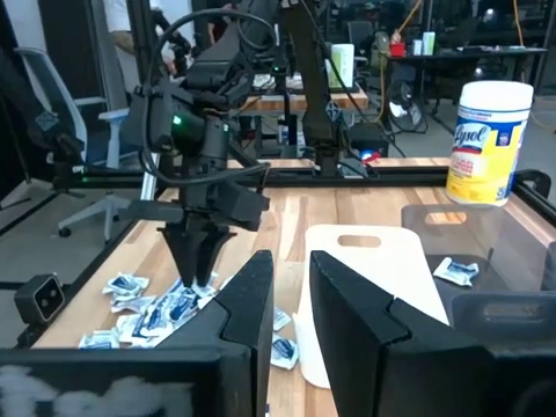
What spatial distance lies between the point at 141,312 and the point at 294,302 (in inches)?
7.51

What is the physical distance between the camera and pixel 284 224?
669 mm

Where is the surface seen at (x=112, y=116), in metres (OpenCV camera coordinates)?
(-0.894, -0.499, 1.999)

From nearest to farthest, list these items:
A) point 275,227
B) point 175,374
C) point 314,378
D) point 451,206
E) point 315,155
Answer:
1. point 175,374
2. point 314,378
3. point 451,206
4. point 275,227
5. point 315,155

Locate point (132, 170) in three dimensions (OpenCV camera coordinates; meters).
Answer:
(-0.337, -0.087, 0.860)

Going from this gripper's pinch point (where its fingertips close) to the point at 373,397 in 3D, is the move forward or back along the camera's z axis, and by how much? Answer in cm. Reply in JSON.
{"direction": "back", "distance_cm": 4.2}

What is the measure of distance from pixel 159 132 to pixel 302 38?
380 millimetres

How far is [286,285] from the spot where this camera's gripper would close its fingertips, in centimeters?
41.4

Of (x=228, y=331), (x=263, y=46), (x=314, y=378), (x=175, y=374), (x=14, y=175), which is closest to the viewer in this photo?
(x=175, y=374)

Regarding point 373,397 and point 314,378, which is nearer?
point 373,397

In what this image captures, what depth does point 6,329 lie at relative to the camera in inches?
62.53

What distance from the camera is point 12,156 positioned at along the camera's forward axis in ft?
9.38

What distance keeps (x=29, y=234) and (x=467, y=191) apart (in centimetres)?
252.4

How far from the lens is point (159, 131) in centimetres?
36.4

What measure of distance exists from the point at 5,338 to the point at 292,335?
166.5 centimetres

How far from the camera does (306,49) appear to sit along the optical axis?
2.129ft

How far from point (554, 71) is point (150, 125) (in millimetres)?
5732

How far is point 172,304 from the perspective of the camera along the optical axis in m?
0.47

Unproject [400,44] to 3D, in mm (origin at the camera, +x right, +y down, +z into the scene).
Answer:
(1181, -1587, 3665)

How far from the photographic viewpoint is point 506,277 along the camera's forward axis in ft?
1.65

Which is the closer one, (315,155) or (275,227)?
(275,227)

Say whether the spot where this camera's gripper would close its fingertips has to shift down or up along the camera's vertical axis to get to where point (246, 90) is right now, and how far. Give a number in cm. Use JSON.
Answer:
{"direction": "up", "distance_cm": 15.7}

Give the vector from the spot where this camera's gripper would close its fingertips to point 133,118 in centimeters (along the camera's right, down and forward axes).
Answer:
(-15.4, -11.0, 27.0)

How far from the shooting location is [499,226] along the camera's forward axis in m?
0.53

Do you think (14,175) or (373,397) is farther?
(14,175)

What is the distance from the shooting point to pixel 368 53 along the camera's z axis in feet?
13.31

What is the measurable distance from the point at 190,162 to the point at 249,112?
141.6 cm
